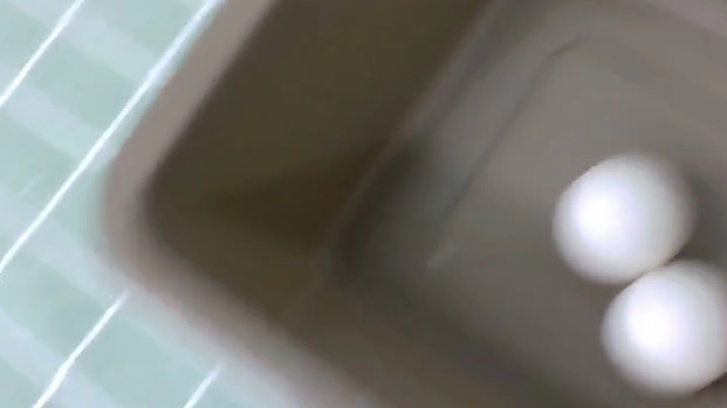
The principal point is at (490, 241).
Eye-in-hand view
- position of the plain ball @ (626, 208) wrt camera, x right, y down, z forward, units metres?
= [0.043, -0.010, 0.334]
